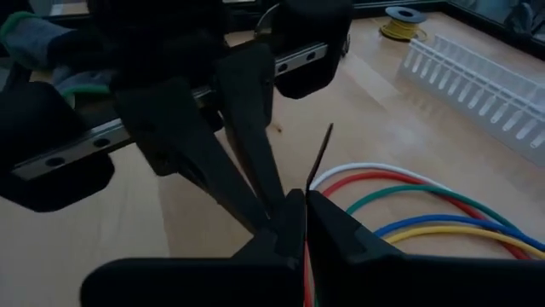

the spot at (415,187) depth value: 9.7 inches
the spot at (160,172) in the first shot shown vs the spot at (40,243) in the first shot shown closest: The spot at (160,172) in the first shot shown
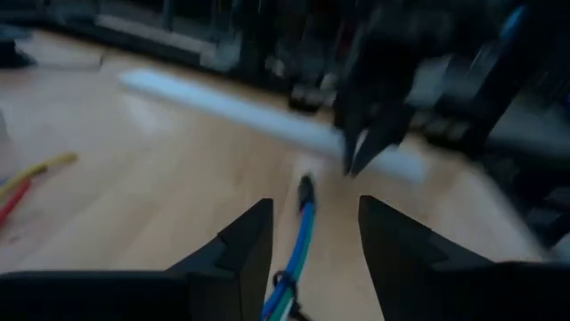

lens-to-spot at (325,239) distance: 8.7 inches
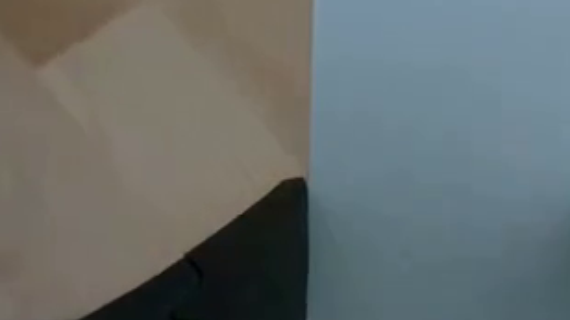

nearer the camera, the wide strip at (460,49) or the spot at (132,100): The wide strip at (460,49)
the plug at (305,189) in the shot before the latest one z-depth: 10.5 inches
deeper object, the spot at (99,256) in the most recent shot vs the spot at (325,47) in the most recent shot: The spot at (99,256) in the most recent shot
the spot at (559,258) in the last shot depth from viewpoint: 3.8 inches
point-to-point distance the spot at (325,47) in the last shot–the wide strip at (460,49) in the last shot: 0.9 inches
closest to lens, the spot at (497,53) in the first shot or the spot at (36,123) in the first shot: The spot at (36,123) in the first shot
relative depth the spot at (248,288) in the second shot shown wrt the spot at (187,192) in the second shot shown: -6.4 inches
